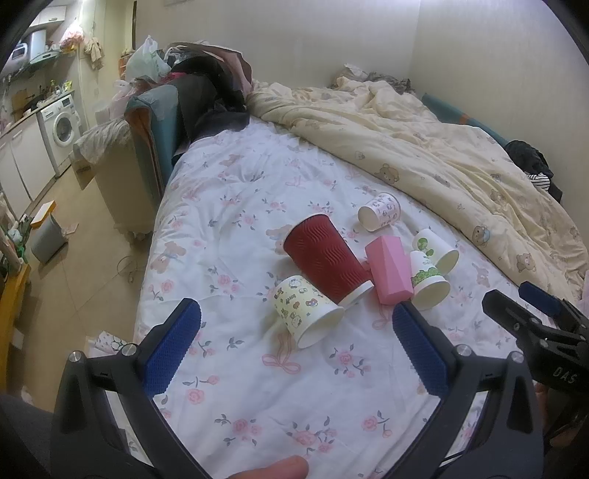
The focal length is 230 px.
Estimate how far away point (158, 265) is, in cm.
30.0
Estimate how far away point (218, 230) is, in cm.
38.3
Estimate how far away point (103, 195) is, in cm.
66.1
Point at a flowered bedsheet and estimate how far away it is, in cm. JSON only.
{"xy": [246, 399], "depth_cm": 20.2}
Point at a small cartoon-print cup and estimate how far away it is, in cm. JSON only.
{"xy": [309, 315], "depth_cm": 23.2}
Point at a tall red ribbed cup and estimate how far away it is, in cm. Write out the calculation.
Position in the image: (316, 247)
Endpoints: (299, 223), (355, 300)
Apparent span = √((355 − 299)² + (300 − 223)²) = 95 px
True span ≈ 13.0 cm
Depth = focal length × true span / apparent span = 230 × 13.0 / 95 = 31.5 cm
